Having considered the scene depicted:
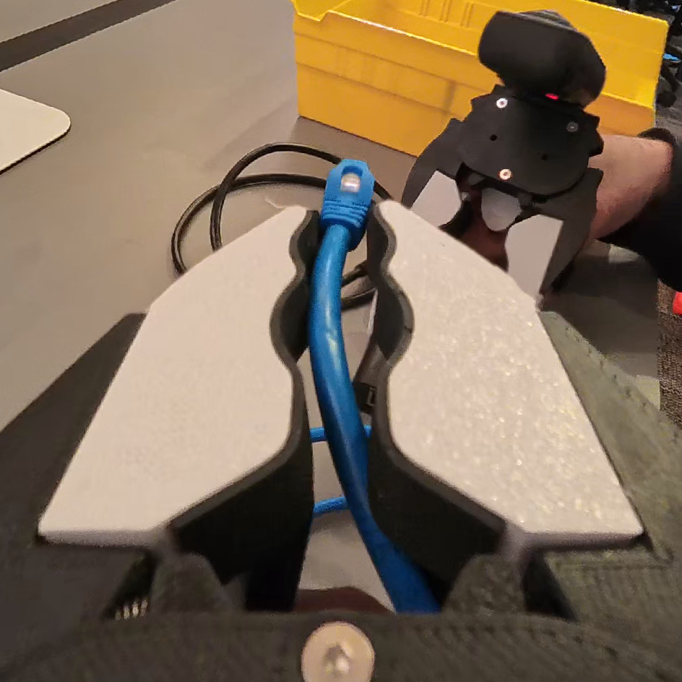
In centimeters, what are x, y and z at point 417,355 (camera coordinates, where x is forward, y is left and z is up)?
(8.7, -1.1, -0.1)

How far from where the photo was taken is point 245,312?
3.71 inches

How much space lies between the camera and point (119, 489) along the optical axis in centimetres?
7.1

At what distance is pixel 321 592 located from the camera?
0.250 metres

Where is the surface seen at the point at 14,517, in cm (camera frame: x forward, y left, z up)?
(6.8, 3.6, -1.9)

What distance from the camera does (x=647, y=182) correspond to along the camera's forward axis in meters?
0.348

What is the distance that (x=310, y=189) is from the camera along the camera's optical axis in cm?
43.4

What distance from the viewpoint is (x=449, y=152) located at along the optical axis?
321 millimetres

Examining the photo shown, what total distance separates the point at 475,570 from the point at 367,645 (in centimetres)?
1.4

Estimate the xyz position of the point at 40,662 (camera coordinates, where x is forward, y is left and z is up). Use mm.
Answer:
(54, 25, -26)

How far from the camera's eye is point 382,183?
0.450 metres

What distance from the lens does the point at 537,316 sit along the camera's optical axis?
0.093 metres

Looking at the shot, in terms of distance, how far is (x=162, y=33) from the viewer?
587mm
